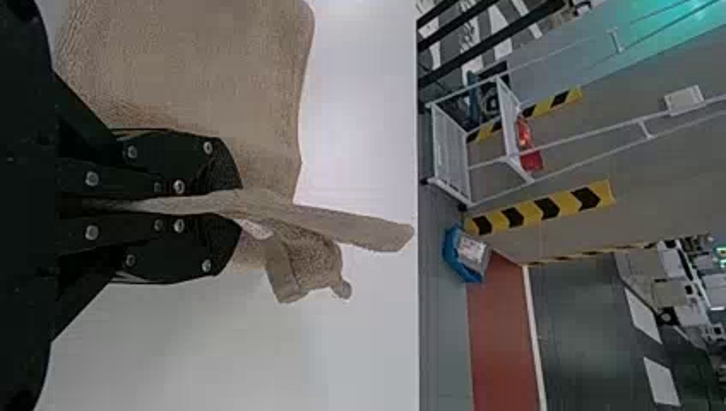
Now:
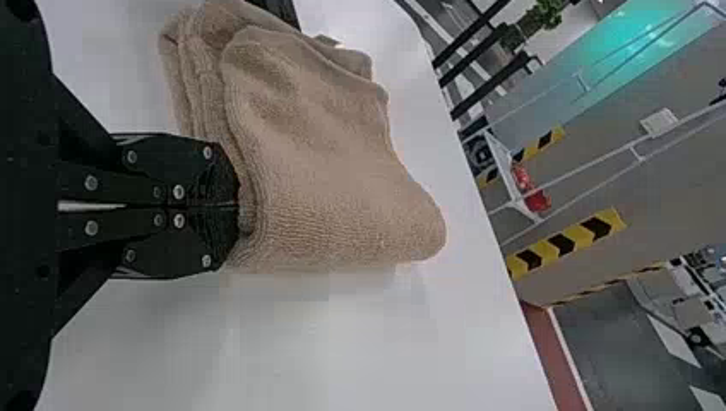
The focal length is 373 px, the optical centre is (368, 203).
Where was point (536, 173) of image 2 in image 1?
[541, 132]
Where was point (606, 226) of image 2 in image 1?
[596, 199]
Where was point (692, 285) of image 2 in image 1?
[679, 268]
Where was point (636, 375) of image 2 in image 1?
[593, 340]
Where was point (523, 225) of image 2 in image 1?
[513, 182]
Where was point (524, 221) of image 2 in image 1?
[515, 179]
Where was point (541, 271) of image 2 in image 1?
[521, 231]
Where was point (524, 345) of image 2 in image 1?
[402, 301]
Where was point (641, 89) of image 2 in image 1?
[676, 59]
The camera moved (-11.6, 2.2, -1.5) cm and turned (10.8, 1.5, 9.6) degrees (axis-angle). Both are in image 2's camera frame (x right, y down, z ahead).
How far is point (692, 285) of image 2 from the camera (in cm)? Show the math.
Same point in image 1: (679, 268)
Lens distortion: small
With the camera's turn undone = (679, 268) rotated by (-10.8, -1.5, -9.6) degrees = (687, 287)
Parallax in x = 687 - 692 = -5 px, too small to triangulate
Depth by eye ~ 658.6 cm
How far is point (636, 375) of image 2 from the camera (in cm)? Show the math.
Same point in image 1: (593, 340)
Lens distortion: small
With the camera's turn undone = (593, 340) rotated by (-10.8, -1.5, -9.6) degrees = (625, 380)
Parallax in x = 625 - 636 = -11 px
Pixels from centre = 625 - 368 = 257 px
Depth = (focal length * move right - pixels from centre * move ahead) / parallax = (373 * (-11.6) - 257 * (-1.5)) / (-11) = (-4326.8 - (-385.5)) / (-11) = -3941.3 / (-11) = 358.3 cm
